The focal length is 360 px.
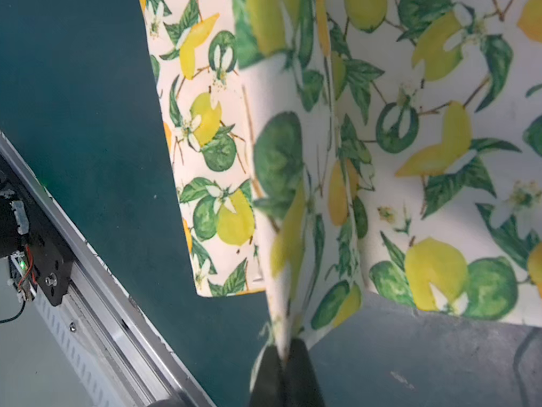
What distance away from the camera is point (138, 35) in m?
0.247

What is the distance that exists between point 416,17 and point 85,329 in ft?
1.236

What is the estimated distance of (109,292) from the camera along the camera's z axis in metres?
0.333

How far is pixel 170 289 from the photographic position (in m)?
0.276

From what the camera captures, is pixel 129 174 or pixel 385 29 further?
pixel 129 174

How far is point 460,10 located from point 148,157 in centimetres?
21.4

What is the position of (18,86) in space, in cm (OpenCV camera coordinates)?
(-26.6, -11.6, 37.0)

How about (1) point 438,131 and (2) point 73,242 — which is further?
(2) point 73,242

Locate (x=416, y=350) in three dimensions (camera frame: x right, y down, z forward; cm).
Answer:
(6.8, 6.3, 17.4)

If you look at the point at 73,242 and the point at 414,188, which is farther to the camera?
the point at 73,242

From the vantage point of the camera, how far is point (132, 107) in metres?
0.265

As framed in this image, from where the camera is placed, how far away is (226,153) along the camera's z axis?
19.6 centimetres

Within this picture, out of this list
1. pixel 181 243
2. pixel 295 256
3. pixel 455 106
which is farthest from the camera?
pixel 181 243

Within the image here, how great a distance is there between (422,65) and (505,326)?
104mm

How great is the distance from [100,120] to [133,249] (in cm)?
10.2

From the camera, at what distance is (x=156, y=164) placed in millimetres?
260

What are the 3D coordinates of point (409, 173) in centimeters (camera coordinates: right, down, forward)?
(5.6, -1.2, 14.5)

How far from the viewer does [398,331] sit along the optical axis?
17.7 centimetres

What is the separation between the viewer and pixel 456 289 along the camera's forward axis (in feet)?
0.462

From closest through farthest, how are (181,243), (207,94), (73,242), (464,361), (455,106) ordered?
(455,106)
(464,361)
(207,94)
(181,243)
(73,242)

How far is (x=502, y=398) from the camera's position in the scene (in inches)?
6.15

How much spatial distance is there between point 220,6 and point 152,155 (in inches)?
4.68

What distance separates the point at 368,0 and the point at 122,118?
20.3 cm
